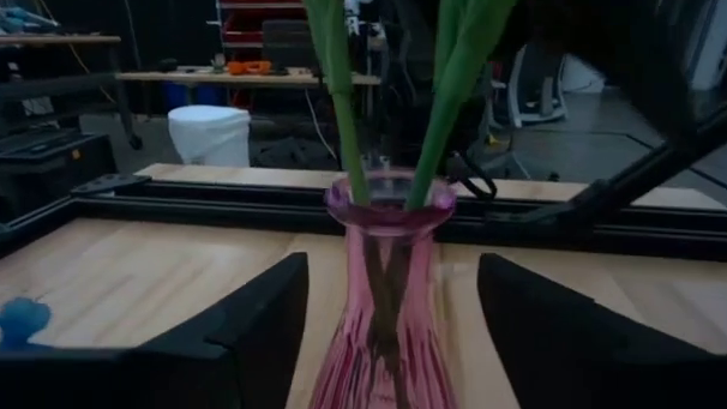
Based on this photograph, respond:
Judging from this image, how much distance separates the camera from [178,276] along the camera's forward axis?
1.039ft

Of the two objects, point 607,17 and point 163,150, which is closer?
point 607,17

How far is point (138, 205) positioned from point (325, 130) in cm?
242.2

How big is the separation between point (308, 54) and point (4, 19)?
8.074ft

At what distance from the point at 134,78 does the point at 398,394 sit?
124.00 inches

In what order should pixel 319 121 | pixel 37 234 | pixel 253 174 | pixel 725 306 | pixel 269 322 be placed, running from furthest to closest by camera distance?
1. pixel 319 121
2. pixel 253 174
3. pixel 37 234
4. pixel 725 306
5. pixel 269 322

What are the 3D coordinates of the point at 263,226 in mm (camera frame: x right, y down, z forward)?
(-100, 21, 387)

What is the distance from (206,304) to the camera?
284 millimetres

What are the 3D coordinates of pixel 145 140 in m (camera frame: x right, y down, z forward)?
(-1.920, -0.561, 3.403)

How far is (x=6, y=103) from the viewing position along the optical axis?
2569 millimetres

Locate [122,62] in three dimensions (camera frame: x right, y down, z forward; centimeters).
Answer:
(-217.1, -127.8, 347.5)

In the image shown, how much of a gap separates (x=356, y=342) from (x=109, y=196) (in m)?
0.42

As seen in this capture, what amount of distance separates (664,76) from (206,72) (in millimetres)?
2849

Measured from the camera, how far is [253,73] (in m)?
2.47

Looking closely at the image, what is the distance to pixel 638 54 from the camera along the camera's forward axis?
114 millimetres

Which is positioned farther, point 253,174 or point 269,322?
point 253,174

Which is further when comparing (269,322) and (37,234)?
(37,234)

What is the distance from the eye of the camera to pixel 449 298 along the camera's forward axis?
28.7cm

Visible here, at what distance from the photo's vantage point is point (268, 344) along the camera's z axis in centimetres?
7.2

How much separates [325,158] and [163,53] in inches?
79.68

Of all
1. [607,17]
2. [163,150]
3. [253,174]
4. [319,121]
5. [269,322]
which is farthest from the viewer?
[163,150]

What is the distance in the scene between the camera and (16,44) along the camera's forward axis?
8.452ft

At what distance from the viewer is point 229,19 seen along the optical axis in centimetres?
330.3
